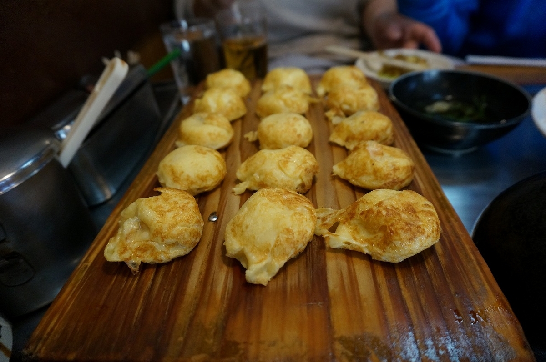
- Guess the length of the white plate near (423, 54).
- Estimated 10.9 cm.
- Which object, the black bowl or the food on plate near (382, 225), has more distance to the camera?
- The black bowl, it's more distant.
- the food on plate near (382, 225), width
- My estimate is 4.1 cm.
- Please, the length of the food on plate near (382, 225)?
- 7.2 cm or so.
- how big is the black bowl lengthwise
- Probably 12.0 cm.
